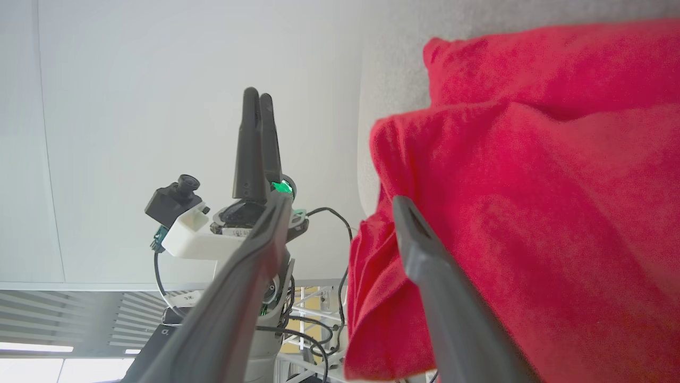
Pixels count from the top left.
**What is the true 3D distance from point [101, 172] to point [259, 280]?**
approximately 34.0 inches

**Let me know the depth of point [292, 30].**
approximately 23.6 inches

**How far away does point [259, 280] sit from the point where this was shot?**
approximately 2.9 inches

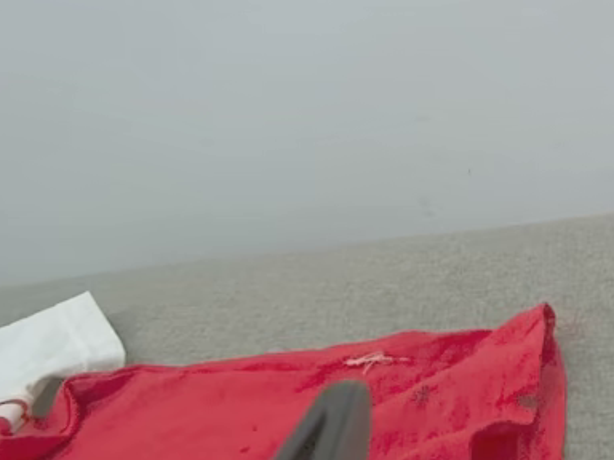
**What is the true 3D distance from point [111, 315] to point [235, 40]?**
approximately 9.1 inches

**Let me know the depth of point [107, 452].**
approximately 13.0 inches

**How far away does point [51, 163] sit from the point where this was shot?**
approximately 27.3 inches

